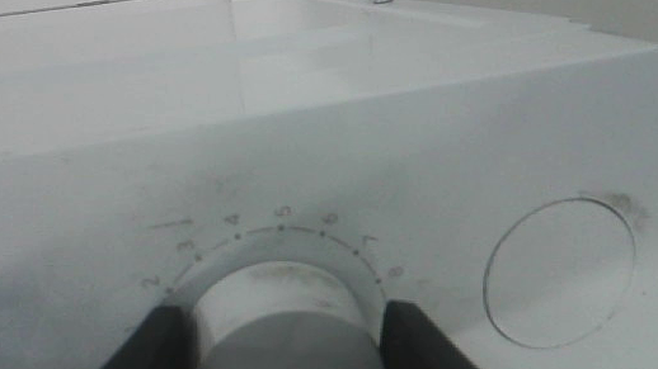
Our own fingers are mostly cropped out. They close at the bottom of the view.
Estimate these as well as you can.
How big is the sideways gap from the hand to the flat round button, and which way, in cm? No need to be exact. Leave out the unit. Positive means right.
+6
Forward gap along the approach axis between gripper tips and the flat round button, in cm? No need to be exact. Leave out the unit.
2
